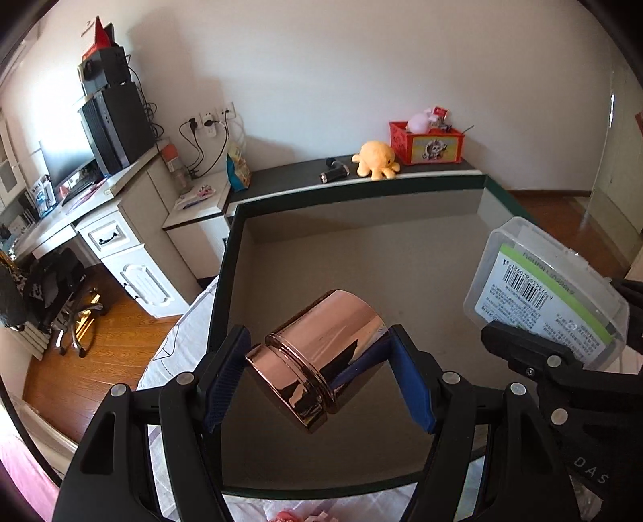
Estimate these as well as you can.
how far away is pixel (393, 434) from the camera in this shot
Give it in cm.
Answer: I'd estimate 12.5 centimeters.
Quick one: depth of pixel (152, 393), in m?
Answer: Pixel (152, 393) sits about 0.065 meters away.
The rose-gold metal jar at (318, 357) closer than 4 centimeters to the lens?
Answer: no
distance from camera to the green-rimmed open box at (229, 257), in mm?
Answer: About 188 millimeters.
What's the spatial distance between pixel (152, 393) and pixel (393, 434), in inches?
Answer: Roughly 5.4 inches in a straight line.
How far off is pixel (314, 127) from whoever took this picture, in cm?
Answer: Depth: 106.3 centimeters.
